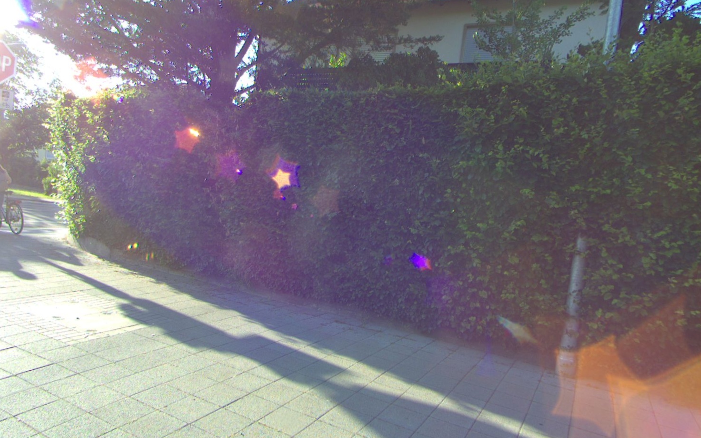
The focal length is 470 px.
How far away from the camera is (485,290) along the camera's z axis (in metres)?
5.31

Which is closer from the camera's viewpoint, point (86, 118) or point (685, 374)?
point (685, 374)

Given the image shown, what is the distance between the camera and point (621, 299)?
15.2ft

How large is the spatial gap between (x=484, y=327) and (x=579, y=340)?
37.1 inches

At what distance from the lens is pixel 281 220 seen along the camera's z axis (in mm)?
6474

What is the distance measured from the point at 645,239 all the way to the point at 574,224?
2.01 feet

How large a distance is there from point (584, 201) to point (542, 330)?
1.34m

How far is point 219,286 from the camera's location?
6.92 metres

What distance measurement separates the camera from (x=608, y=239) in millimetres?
4760

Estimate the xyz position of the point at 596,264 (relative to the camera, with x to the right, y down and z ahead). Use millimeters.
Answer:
(2445, 441, 4791)

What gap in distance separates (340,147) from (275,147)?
97 centimetres

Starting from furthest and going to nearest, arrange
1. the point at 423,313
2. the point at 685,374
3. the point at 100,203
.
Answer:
the point at 100,203 > the point at 423,313 > the point at 685,374

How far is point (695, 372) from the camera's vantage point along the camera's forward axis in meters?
4.45

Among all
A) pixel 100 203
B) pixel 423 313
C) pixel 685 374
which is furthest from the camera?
pixel 100 203

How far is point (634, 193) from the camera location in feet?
15.2

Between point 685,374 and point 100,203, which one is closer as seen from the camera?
point 685,374

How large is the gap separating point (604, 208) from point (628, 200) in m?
0.22

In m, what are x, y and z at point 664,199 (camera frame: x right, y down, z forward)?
(2.90, -0.17, 4.50)

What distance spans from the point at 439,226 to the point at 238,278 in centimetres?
319

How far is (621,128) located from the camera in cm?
469

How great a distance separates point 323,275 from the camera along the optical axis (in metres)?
6.33

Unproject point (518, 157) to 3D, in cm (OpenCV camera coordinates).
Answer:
(175, -61, 504)
